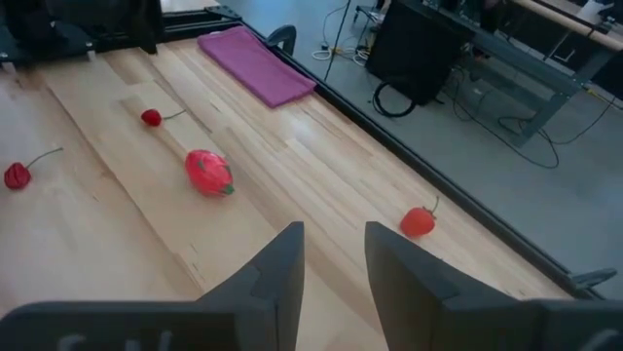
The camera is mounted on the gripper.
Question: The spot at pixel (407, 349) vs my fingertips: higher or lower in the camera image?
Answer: lower

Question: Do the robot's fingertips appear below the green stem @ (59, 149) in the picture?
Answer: yes

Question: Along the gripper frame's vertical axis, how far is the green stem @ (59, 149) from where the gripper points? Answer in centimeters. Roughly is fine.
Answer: down by 5

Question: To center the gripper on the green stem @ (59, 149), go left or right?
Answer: left

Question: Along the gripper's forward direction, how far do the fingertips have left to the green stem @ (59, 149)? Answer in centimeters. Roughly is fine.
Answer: 28

